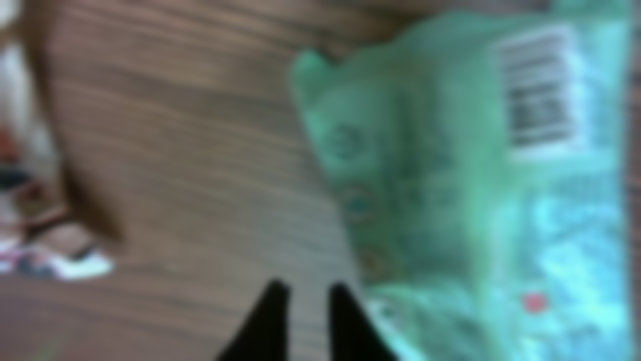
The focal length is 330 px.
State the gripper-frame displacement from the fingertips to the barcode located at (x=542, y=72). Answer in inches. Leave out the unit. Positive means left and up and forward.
-2.0, 2.5, 0.2
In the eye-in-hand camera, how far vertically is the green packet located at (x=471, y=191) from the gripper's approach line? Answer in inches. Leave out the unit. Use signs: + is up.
1.3
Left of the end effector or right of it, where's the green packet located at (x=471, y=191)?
right
